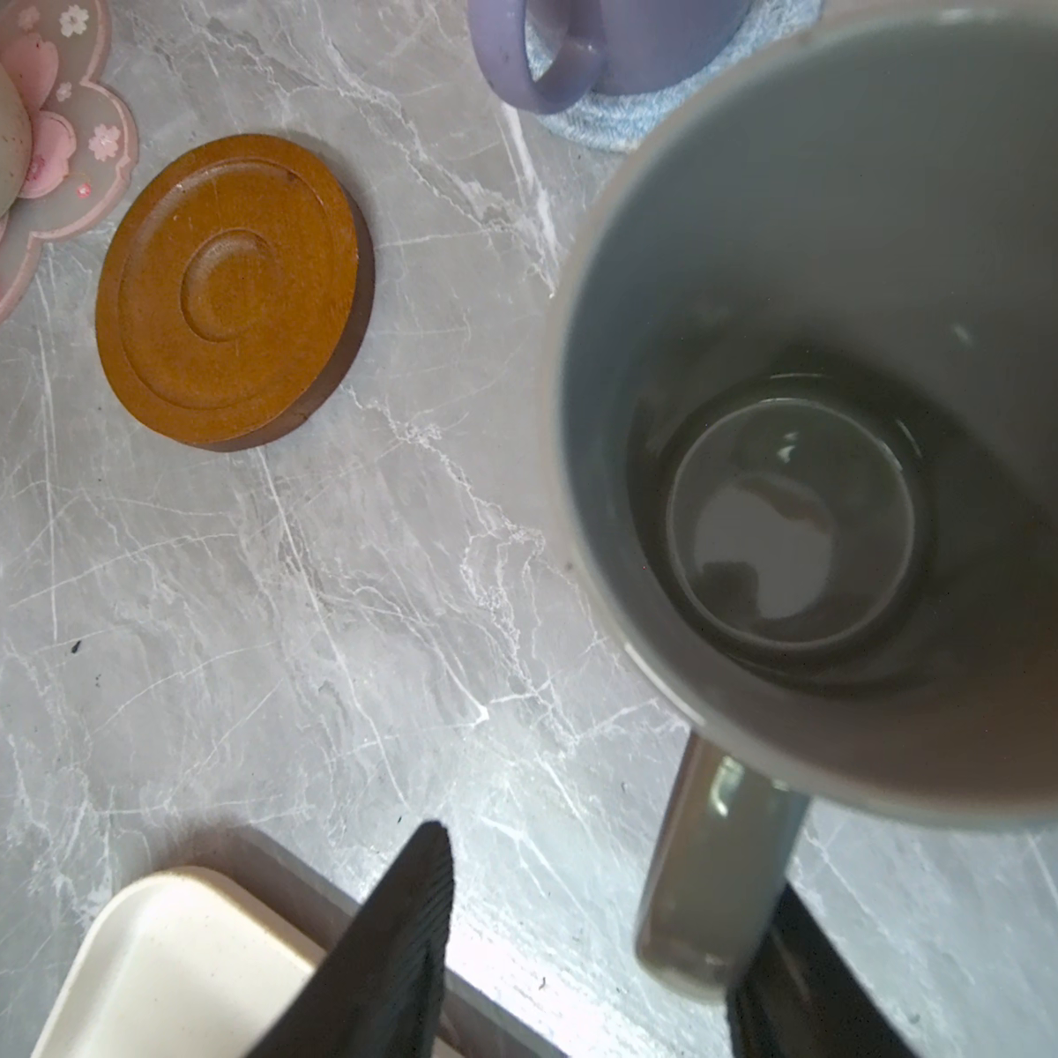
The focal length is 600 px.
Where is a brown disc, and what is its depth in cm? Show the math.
Pixel: (233, 302)
Edge pixels: (164, 435), (306, 151)
Size in pixels = √((306 − 164)² + (435 − 151)²) = 318 px
Physical size ≈ 10.8 cm
Distance = focal length × physical size / size in pixels = 600 × 10.8 / 318 = 20.4 cm
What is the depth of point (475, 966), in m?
0.176
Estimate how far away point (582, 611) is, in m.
0.184
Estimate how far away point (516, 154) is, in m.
0.210
